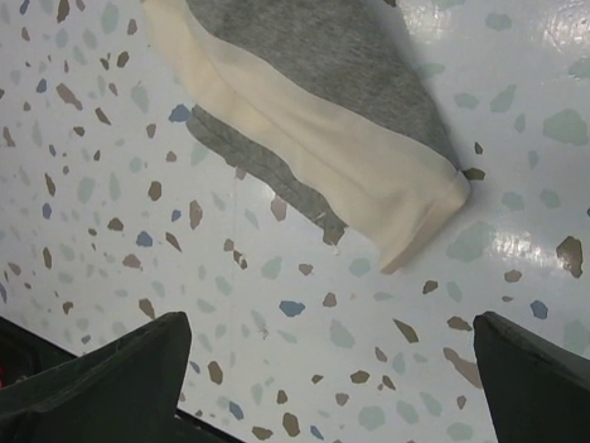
> distance from camera to point (333,249) in centimeters? A rough figure will do.
Estimated at 29cm.
> distance from camera to point (417,323) in centimeters? A rough figure will do.
Estimated at 27cm.
> distance from camera to point (479,173) in centimeters? A rough figure will do.
Estimated at 24cm.
> distance from camera to point (180,59) in centimeters? A rough figure will do.
Estimated at 30cm.
> distance from camera to point (291,44) in centimeters? A rough figure will do.
Estimated at 24cm.
> distance from camera to point (517,213) in centimeters? A rough figure will do.
Estimated at 23cm.
